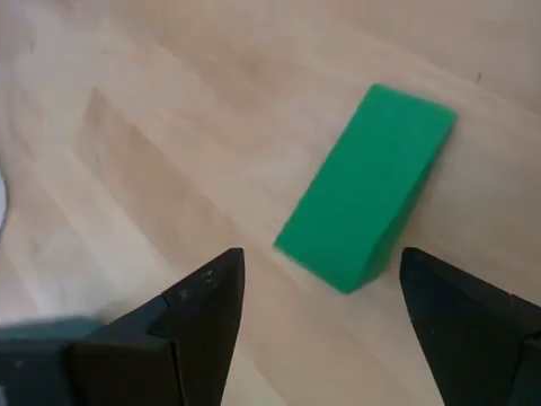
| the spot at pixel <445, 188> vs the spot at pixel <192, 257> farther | The spot at pixel <192, 257>. |
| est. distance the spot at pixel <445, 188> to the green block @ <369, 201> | 0.024 meters. |
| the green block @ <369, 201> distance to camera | 0.109 meters. |
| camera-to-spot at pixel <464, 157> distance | 0.106 meters. |
